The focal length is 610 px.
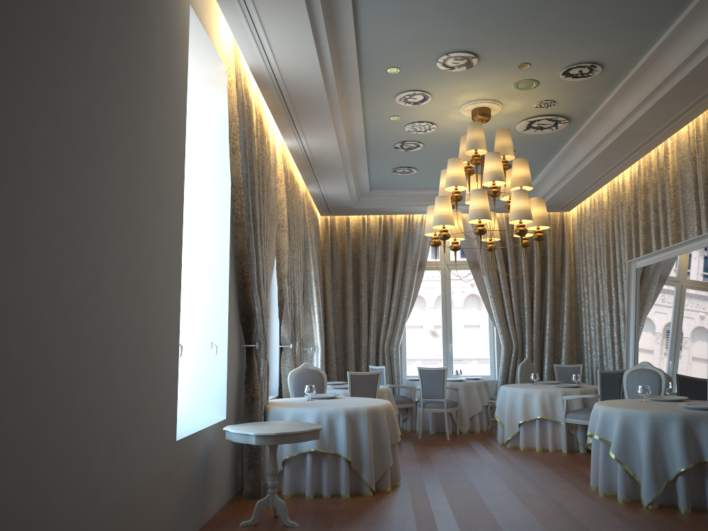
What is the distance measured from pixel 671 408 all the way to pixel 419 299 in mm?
13321

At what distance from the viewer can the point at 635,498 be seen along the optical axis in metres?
5.63

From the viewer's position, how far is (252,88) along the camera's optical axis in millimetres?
6677

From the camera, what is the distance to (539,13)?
5403 millimetres

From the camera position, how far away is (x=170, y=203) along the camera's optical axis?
425 cm

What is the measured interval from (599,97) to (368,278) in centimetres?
620

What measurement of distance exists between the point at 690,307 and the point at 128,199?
6326mm

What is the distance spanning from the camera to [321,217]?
12.6m

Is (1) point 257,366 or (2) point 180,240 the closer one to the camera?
(2) point 180,240

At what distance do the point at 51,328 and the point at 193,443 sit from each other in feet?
7.46

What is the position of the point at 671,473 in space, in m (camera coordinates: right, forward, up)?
(2.78, 5.37, -1.83)

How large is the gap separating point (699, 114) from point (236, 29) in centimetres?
535

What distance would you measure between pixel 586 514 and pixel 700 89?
445cm

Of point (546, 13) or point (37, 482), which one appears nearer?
point (37, 482)

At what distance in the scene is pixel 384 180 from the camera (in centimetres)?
1073

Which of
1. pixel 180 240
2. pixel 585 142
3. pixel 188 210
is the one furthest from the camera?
pixel 585 142

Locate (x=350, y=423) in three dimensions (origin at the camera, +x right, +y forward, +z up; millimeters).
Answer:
(-37, 5965, -1537)

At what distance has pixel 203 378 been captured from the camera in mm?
5725

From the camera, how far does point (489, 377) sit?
12231 mm

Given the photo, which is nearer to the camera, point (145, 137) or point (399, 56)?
point (145, 137)

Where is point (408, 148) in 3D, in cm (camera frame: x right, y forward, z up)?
(80, 902, 171)

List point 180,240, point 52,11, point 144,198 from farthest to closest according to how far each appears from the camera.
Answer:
1. point 180,240
2. point 144,198
3. point 52,11

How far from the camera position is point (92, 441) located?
3.08 metres
